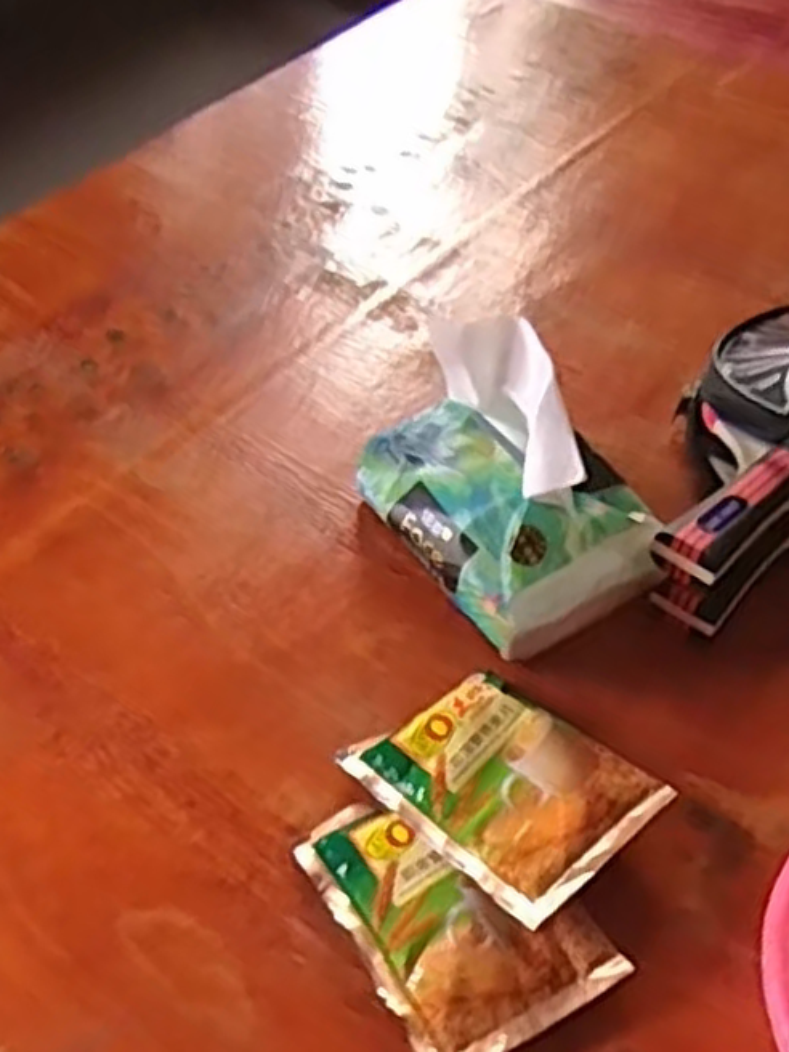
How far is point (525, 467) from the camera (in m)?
0.461
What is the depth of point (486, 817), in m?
0.442
